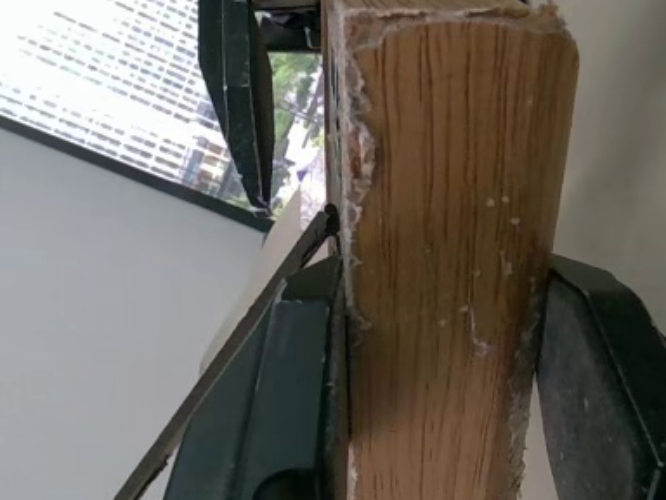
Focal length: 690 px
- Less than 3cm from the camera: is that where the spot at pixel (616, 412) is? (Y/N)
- N
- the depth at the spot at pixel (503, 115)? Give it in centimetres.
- Maybe 7.9cm.
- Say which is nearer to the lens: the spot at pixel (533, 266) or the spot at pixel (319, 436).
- The spot at pixel (319, 436) is nearer the lens.
